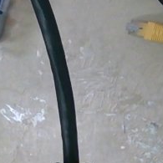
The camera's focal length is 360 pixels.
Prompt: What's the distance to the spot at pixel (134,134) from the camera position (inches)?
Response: 11.1

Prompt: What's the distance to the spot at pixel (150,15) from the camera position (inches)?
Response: 11.2

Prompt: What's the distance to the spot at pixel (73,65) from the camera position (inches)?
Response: 12.0

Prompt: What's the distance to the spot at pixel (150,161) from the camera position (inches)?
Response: 10.9

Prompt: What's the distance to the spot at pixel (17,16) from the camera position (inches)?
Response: 12.9

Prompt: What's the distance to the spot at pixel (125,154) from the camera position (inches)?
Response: 11.2

